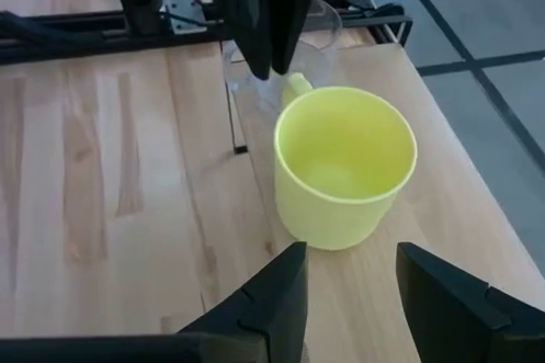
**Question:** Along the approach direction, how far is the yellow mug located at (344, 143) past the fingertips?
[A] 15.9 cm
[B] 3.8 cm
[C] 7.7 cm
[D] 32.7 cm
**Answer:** [A] 15.9 cm

